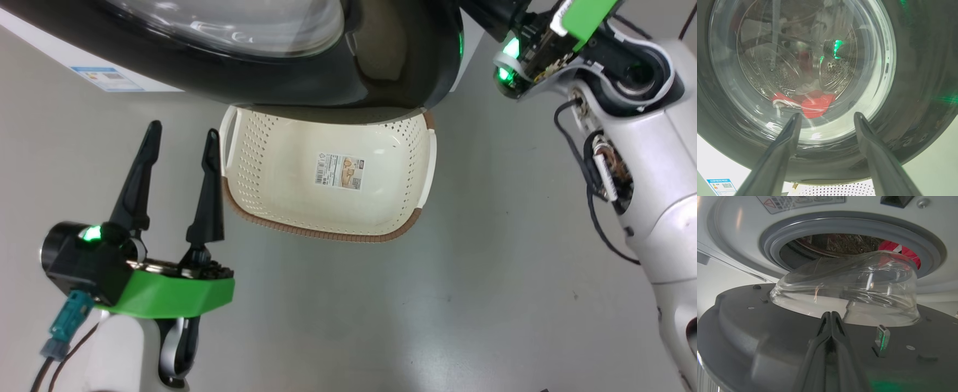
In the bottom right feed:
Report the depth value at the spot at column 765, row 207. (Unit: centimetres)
Approx. 12.4 centimetres.
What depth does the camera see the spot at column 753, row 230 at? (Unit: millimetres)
Approx. 166 millimetres.
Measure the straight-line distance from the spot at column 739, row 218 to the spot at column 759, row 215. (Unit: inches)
Approx. 1.1 inches.
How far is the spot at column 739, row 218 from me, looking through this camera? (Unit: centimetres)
Approx. 14.5 centimetres.
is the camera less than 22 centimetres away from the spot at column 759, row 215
Yes.
